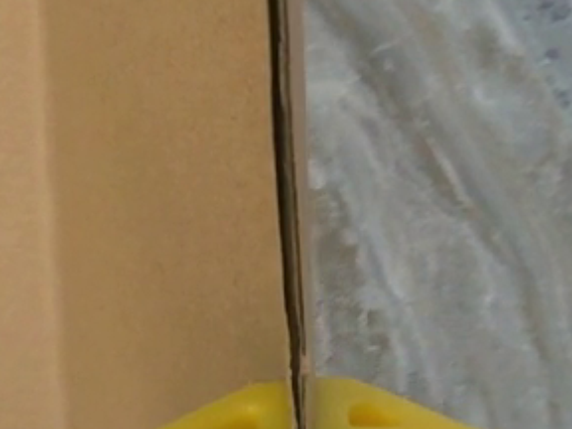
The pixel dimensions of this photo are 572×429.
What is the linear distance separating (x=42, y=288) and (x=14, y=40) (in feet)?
0.269

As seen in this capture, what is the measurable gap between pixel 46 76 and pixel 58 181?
34mm

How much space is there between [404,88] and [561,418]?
223 mm

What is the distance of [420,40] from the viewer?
480 mm

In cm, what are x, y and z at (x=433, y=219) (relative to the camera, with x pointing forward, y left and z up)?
(46.4, -8.8, -0.2)

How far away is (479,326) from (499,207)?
0.076 meters

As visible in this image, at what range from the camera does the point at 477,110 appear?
493 millimetres

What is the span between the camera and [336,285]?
428 millimetres

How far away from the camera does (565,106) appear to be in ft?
1.771

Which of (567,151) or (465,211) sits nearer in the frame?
(465,211)

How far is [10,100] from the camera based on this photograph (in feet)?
0.825

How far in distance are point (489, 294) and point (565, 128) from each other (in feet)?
0.454

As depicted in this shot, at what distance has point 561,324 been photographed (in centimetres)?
49.9

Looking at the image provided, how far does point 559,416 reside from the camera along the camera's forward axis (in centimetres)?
48.7

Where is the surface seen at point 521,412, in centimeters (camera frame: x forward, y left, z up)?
(47.4, -14.0, -11.6)

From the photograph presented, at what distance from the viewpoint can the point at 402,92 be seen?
46.7 cm

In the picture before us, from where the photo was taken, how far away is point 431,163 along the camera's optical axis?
470 mm

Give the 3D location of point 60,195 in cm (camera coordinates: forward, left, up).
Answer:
(24.9, 7.2, 0.6)

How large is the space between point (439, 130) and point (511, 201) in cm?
6.8
